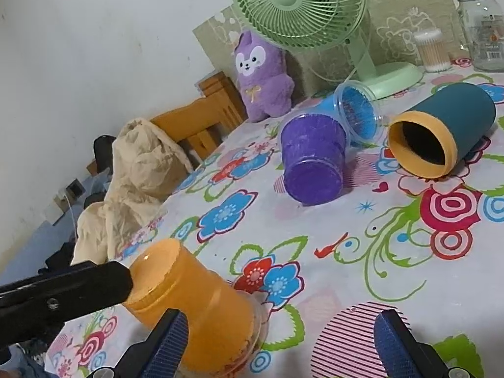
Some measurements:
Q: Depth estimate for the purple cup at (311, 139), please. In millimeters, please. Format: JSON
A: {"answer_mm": 267}
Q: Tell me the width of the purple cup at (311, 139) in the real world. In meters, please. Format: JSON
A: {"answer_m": 0.058}
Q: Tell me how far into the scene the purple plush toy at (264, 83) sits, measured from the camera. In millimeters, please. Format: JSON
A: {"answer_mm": 584}
